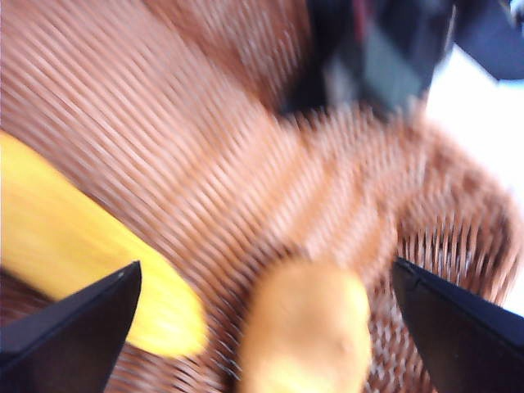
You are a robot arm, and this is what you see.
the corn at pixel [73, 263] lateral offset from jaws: left: 7 centimeters
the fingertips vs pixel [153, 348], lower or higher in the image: higher
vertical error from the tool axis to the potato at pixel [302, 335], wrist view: down: 5 centimeters
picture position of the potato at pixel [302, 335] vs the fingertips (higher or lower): lower
